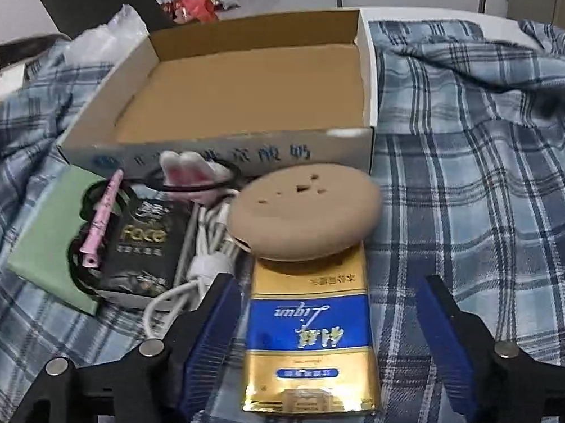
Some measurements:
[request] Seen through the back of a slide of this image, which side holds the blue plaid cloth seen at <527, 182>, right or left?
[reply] left
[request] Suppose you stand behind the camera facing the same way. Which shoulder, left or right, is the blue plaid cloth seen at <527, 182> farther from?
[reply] left
